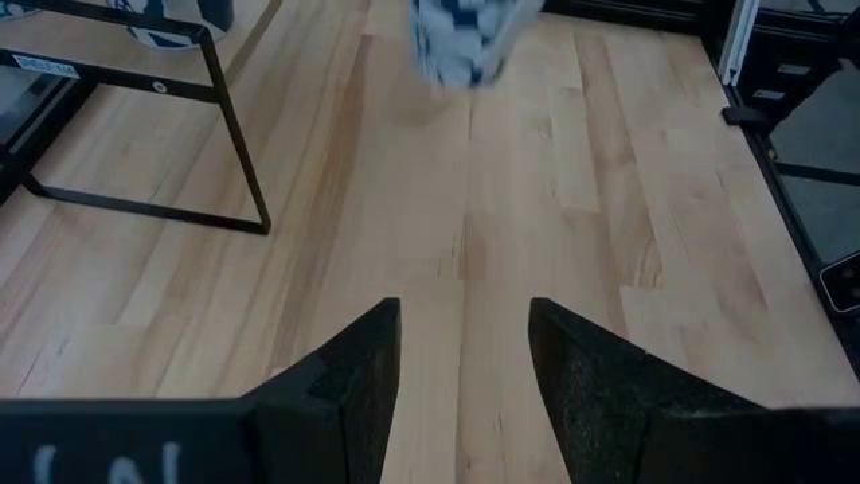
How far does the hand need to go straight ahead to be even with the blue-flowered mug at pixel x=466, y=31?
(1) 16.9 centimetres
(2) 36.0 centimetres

1

